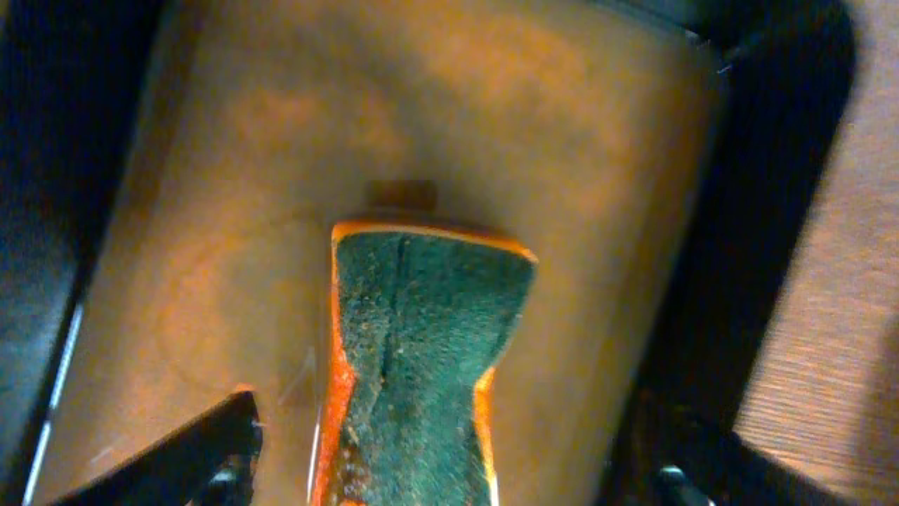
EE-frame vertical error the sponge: Up: 0.014 m.
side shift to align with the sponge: Left: 0.005 m.
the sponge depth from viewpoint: 0.116 m.
